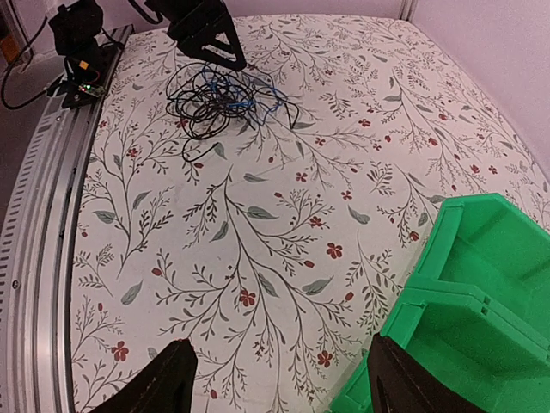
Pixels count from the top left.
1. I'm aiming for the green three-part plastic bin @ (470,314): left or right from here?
That's right.
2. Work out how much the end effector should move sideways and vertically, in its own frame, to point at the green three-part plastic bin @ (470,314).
Go 14.6 cm to the right and 6.3 cm down.
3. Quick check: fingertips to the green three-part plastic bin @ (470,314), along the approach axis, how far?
About 6.2 cm along the axis.
